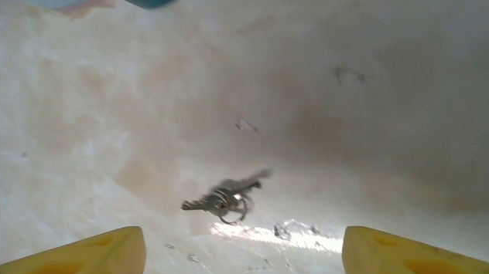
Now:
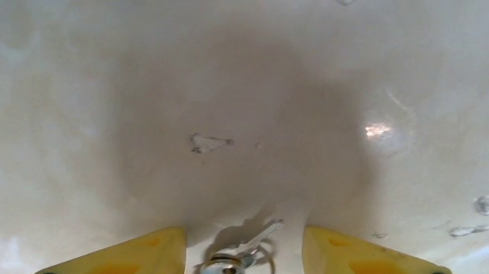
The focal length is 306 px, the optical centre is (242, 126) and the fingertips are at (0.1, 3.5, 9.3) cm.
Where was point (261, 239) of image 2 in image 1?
[245, 194]
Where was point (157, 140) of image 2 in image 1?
[222, 112]
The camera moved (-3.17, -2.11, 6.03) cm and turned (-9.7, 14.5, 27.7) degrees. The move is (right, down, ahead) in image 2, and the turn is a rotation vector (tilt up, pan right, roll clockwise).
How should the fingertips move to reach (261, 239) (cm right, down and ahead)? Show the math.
Same point in image 1: (245, 194)
Lens distortion: small
Corrected for the turn = (245, 194) rotated by (9.7, -14.5, -27.7) degrees = (189, 153)
Disparity in y = 153 - 239 = -86 px
Pixels from centre = 153 - 126 = 27 px
Depth = (focal length · move down - pixels from centre · move ahead) / disparity = (306 · (-2.11) - 27 · 6.03) / (-86) = (-645.66 - 162.81) / (-86) = -808.47 / (-86) = 9.4 cm
Right of the camera = (x - centre x) · depth / focal length = (261 - 242) · 9.4 / 306 = 0.6 cm
Down from the camera = (y - centre y) · depth / focal length = (239 - 126) · 9.4 / 306 = 3.5 cm
Offset = (right, down, depth) - fingertips = (0.6, 3.5, 9.4) - (0.1, 3.5, 9.3) = (0.5, 0.0, 0.1) cm
If I closed now, would that point be between the fingertips? yes
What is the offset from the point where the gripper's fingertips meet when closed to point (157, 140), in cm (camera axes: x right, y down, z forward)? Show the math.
Same point in image 1: (222, 112)
Lens distortion: small
Corrected for the turn = (222, 112) rotated by (9.7, -14.5, -27.7) degrees = (125, 90)
Disparity in y = 90 - 140 = -50 px
Pixels from centre = 90 - 126 = -36 px
Depth = (focal length · move down - pixels from centre · move ahead) / disparity = (306 · (-2.11) - (-36) · 6.03) / (-50) = (-645.66 - (-217.08)) / (-50) = -428.58 / (-50) = 8.6 cm
Right of the camera = (x - centre x) · depth / focal length = (157 - 242) · 8.6 / 306 = -2.4 cm
Down from the camera = (y - centre y) · depth / focal length = (140 - 126) · 8.6 / 306 = 0.4 cm
Offset = (right, down, depth) - fingertips = (-2.4, 0.4, 8.6) - (0.1, 3.5, 9.3) = (-2.5, -3.1, -0.7) cm
If I closed now, would that point be between the fingertips? no
